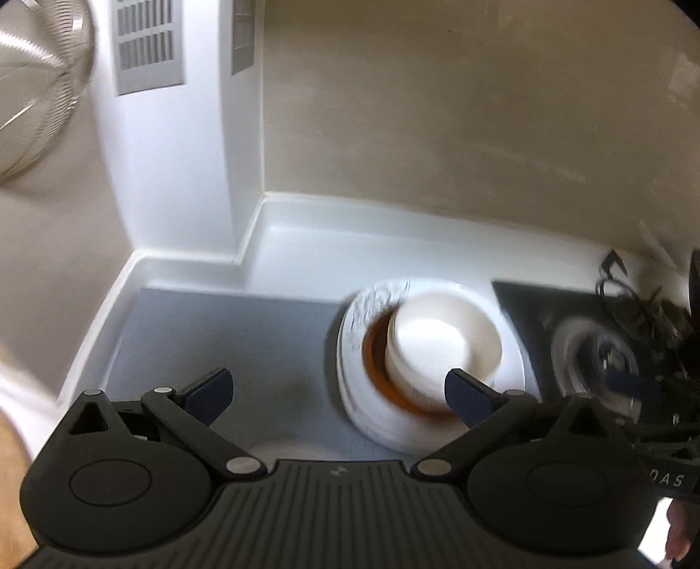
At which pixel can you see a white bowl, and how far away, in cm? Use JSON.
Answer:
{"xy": [442, 342], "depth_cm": 35.5}

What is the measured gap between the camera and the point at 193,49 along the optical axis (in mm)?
201

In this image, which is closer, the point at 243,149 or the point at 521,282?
the point at 243,149

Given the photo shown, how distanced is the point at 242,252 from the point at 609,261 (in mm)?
699

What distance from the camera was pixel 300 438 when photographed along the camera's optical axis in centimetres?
28.3

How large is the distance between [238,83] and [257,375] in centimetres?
31.5

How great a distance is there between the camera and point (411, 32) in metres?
0.30

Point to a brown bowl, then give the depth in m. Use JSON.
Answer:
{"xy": [376, 350], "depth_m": 0.333}

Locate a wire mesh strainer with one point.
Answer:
(35, 88)

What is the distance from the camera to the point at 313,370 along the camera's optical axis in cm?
33.5

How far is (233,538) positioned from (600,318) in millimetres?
611

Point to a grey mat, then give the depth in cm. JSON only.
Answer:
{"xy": [228, 337], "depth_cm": 34.9}

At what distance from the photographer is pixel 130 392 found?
0.927 feet

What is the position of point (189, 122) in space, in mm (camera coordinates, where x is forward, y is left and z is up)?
(257, 155, 165)

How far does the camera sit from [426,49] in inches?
12.29

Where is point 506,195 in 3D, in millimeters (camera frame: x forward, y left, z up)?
(463, -263, 155)

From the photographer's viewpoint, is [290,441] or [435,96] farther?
[435,96]

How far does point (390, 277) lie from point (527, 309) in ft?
0.72

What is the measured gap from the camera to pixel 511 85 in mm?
330

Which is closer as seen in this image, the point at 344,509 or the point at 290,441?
the point at 344,509

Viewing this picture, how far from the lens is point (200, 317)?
361 millimetres

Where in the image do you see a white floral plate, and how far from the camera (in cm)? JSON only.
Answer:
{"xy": [363, 307], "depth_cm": 36.3}
